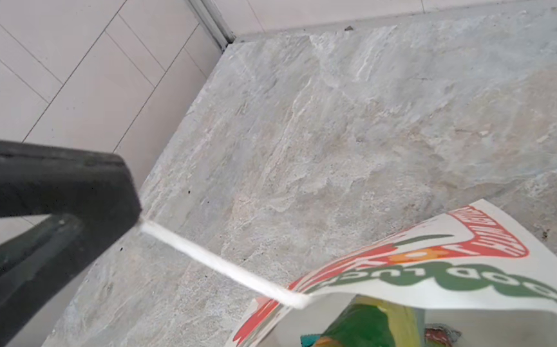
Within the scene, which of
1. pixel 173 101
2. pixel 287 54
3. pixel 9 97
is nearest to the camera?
pixel 9 97

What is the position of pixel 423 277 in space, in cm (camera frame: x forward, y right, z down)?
(12.1, 4.1, 2.8)

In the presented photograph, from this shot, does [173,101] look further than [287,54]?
Yes

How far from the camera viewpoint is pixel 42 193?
0.096 metres

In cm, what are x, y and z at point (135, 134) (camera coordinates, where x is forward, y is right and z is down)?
(79.2, -25.9, -5.9)

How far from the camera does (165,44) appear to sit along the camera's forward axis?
0.825 meters

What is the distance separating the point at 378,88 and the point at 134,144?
1.461 ft

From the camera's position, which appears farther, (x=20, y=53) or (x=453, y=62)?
(x=20, y=53)

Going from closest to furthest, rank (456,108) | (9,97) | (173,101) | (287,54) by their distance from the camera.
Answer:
(456,108) → (9,97) → (287,54) → (173,101)

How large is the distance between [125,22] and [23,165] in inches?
29.11

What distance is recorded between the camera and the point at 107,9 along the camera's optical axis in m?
0.744

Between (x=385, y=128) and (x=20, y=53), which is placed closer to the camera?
(x=385, y=128)

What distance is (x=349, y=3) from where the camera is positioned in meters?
0.716

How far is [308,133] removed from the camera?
1.972ft

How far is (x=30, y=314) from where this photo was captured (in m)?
0.104

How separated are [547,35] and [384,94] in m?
0.178

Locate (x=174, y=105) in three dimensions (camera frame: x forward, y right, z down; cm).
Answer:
(84.8, -20.1, -11.3)

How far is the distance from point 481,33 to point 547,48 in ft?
0.267

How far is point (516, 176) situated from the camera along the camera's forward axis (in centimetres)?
42.0

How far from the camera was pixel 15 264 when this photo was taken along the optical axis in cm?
10.7

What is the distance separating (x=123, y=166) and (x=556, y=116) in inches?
17.78

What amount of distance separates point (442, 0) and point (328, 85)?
0.183 metres

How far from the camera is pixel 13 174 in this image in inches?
3.62
